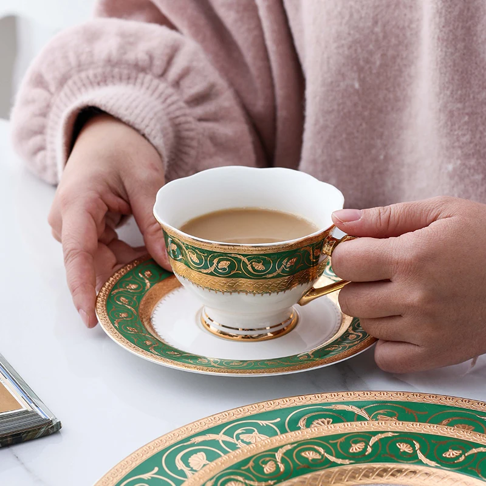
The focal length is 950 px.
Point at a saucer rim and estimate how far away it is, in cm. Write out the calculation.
Pixel: (200, 369)
Endpoints: (98, 313), (362, 352)
Apparent size = sqrt((362 - 98)^2 + (352 - 313)^2) = 267 px
Actual size ≈ 13.3 cm
Depth = focal length * actual size / apparent size = 950 * 13.3 / 267 = 47.3 cm
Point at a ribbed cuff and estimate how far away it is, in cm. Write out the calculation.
Pixel: (128, 108)
Endpoints: (54, 99), (196, 129)
Apparent size = sqrt((196 - 54)^2 + (129 - 99)^2) = 145 px
Actual size ≈ 9.9 cm
Depth = focal length * actual size / apparent size = 950 * 9.9 / 145 = 64.9 cm
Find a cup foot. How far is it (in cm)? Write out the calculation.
Pixel: (249, 331)
Endpoints: (206, 328), (296, 325)
Apparent size = sqrt((296 - 206)^2 + (328 - 325)^2) = 90 px
Actual size ≈ 4.8 cm
Depth = focal length * actual size / apparent size = 950 * 4.8 / 90 = 50.7 cm
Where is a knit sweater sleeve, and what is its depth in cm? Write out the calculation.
Pixel: (131, 95)
Endpoints: (22, 84), (244, 113)
Apparent size = sqrt((244 - 22)^2 + (113 - 84)^2) = 224 px
Actual size ≈ 15.7 cm
Depth = focal length * actual size / apparent size = 950 * 15.7 / 224 = 66.6 cm
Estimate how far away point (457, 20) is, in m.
0.614
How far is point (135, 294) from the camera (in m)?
0.533
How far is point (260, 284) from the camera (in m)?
0.477
